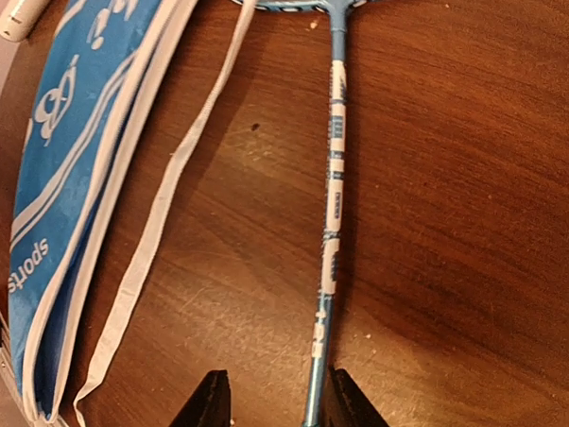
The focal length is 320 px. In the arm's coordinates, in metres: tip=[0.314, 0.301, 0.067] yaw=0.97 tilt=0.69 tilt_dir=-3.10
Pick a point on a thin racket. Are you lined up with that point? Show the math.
Thin racket: at (331, 225)
Where the gripper would land if lowered straight down: (321, 348)
Error right in the image ≈ 0.006 m
Error up in the image ≈ 0.053 m
Image right, in the arm's axes = (cos(yaw), sin(yaw)) = (cos(0.97), sin(0.97)) = (0.565, 0.825)
Image up, in the arm's axes = (-sin(yaw), cos(yaw)) = (-0.825, 0.565)
Move = error right * image right + error up * image up = 0.006 * (0.565, 0.825) + 0.053 * (-0.825, 0.565) = (-0.040, 0.035) m
New position = tip + move = (0.314, 0.301) + (-0.040, 0.035) = (0.274, 0.336) m
Length of the move = sqrt((-0.040)^2 + 0.035^2) = 0.053 m
Lined up (within 0.02 m)? 0.053 >= 0.02, so no
